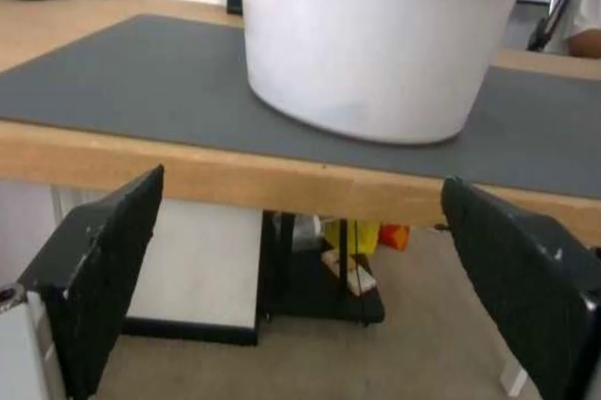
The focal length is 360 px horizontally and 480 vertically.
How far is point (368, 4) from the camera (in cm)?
22.7
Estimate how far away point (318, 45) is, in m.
0.246
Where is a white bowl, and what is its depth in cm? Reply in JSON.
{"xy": [375, 39], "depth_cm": 23.7}
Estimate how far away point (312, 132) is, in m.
0.287
